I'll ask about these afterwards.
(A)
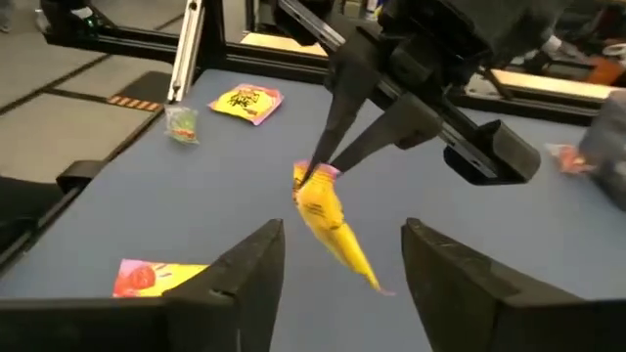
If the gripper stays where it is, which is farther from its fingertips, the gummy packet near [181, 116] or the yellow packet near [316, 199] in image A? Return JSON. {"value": "gummy packet"}
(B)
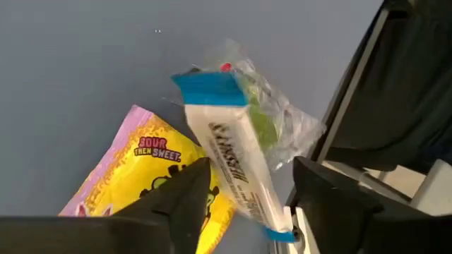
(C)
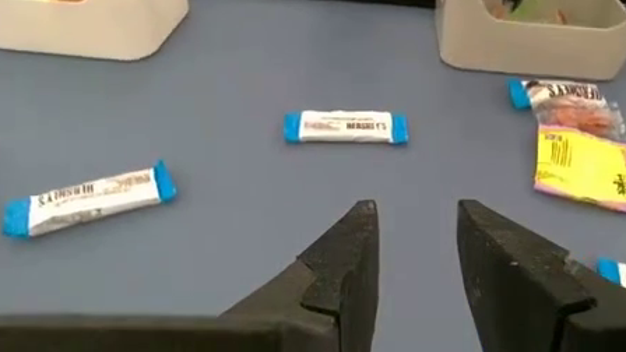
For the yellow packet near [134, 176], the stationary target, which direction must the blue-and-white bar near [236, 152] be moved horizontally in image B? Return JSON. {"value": "left"}
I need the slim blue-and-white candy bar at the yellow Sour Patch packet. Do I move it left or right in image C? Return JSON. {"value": "right"}
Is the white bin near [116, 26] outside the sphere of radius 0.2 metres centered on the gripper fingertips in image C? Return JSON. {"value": true}
